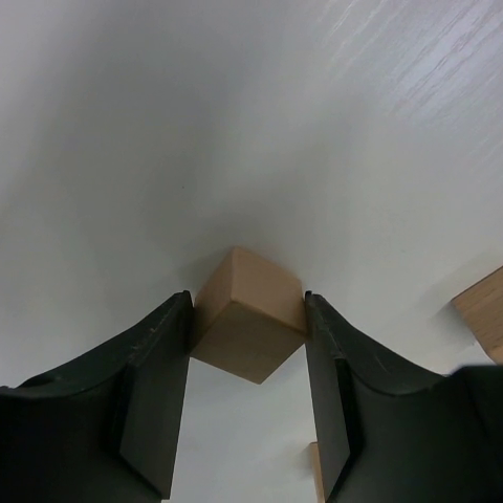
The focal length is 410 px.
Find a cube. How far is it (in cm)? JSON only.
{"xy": [248, 308], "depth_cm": 12.2}
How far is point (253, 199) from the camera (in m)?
0.14
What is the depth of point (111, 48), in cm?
10.6
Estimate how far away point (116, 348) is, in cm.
9.3
